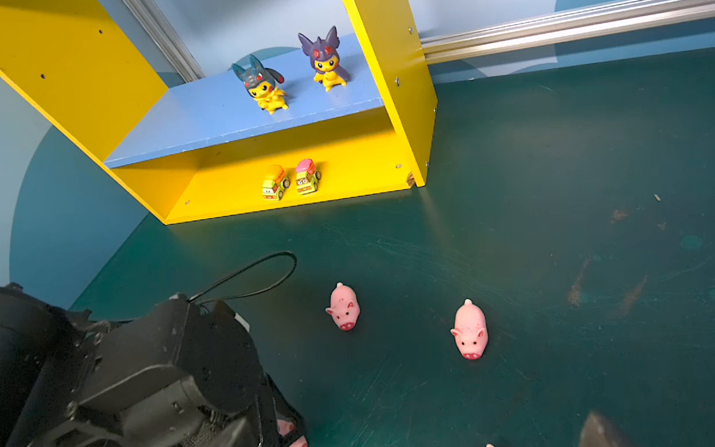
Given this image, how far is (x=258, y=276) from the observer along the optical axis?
0.574 m

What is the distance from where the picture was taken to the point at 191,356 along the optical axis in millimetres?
238

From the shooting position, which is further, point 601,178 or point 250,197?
point 250,197

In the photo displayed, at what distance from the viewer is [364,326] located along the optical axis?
1.460ft

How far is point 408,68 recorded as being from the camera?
538mm

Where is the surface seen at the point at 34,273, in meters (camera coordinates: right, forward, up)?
(-0.524, 0.705, -0.077)

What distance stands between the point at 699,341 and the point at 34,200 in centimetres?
91.5

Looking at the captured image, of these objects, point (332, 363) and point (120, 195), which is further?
point (120, 195)

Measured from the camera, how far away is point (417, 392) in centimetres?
37.1

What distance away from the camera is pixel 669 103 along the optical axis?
0.453 metres

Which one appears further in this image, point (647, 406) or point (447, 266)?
point (447, 266)

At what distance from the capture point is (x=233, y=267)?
60.9cm

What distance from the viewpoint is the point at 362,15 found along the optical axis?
0.411 metres

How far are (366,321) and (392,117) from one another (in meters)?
0.234

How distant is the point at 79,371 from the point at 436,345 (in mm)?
286

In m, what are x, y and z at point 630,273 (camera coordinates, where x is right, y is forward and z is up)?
(0.270, 0.349, -0.046)

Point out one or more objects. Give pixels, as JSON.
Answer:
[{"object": "black cable", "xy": [294, 265]}]

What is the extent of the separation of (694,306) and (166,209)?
790 mm
